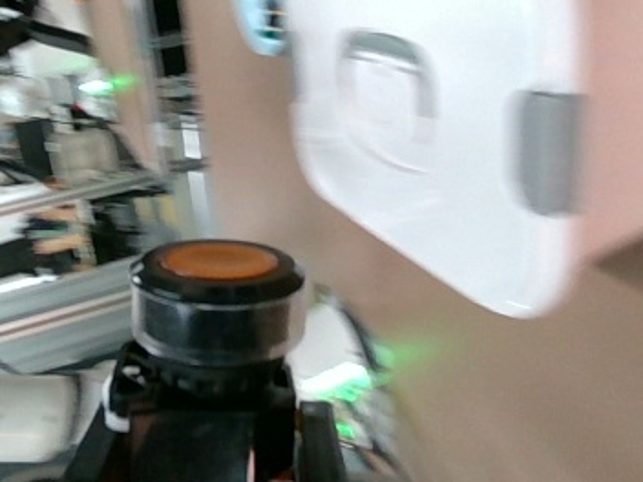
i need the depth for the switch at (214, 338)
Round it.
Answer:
13 cm
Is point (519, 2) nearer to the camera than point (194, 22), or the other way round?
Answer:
point (519, 2)
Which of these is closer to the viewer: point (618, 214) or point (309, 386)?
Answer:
point (618, 214)
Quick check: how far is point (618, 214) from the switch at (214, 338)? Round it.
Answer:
35 cm
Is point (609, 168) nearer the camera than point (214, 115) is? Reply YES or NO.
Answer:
YES
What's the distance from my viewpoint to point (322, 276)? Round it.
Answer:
112 cm
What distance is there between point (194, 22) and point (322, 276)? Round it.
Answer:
64 cm
